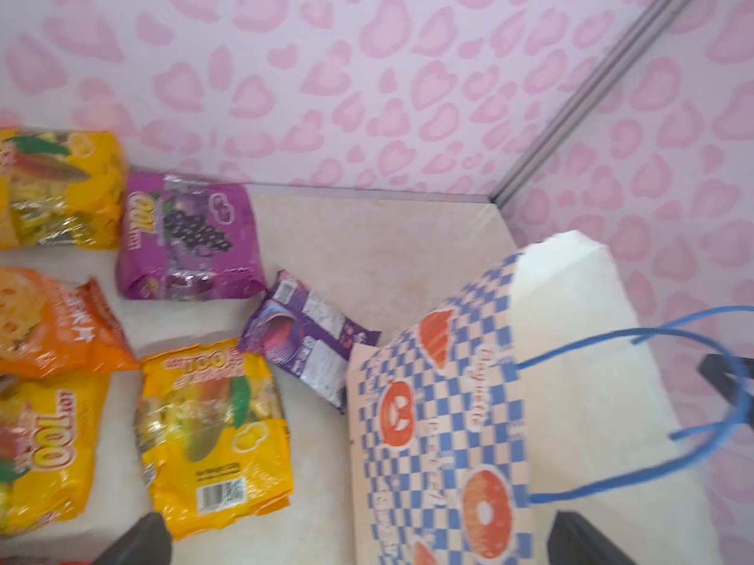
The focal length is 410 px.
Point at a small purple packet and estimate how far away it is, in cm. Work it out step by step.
Pixel: (188, 256)
Edge pixels: (188, 300), (199, 180)
Apparent size = sqrt((199 - 188)**2 + (300 - 180)**2) = 121 px
True size ~ 14.3 cm
Distance = focal length * true size / apparent size = 410 * 14.3 / 121 = 48.5 cm
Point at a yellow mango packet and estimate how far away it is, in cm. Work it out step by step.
Pixel: (39, 188)
Edge pixels: (33, 246), (38, 130)
Apparent size = sqrt((38 - 33)**2 + (246 - 130)**2) = 116 px
True size ~ 13.1 cm
Distance = focal length * true size / apparent size = 410 * 13.1 / 116 = 46.3 cm
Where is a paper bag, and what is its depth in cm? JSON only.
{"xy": [471, 435], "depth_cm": 27.3}
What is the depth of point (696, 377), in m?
0.623
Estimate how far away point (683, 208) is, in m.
0.618
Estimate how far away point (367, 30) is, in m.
0.510
